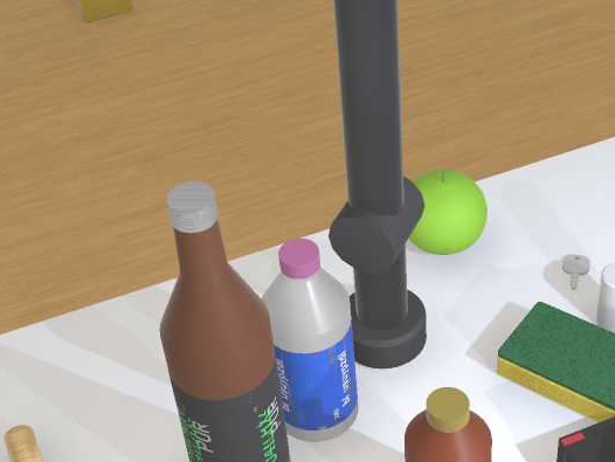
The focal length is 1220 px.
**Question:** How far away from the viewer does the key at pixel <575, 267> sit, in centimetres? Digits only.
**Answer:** 110.9

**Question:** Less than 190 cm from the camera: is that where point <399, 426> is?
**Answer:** Yes

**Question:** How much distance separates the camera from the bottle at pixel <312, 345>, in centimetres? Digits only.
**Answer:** 91.3

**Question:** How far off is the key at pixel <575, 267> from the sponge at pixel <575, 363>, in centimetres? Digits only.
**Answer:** 14.1

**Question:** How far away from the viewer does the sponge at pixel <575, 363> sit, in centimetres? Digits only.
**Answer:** 99.2

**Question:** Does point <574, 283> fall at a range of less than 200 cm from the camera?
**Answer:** Yes

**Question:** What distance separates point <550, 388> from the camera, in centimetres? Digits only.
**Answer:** 99.3

